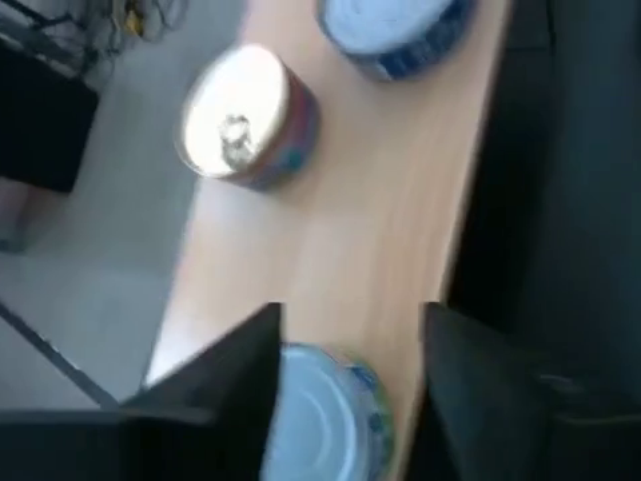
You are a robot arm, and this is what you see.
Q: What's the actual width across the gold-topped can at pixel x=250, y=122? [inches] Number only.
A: 3.2
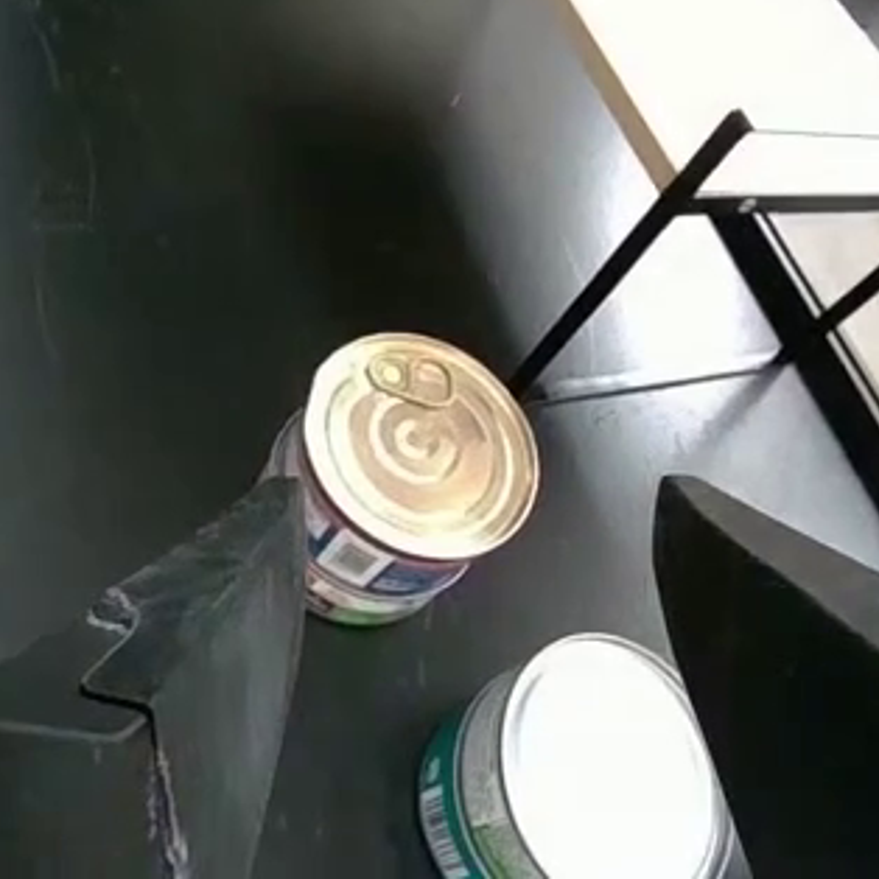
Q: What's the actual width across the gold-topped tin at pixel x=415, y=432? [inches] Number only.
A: 3.4
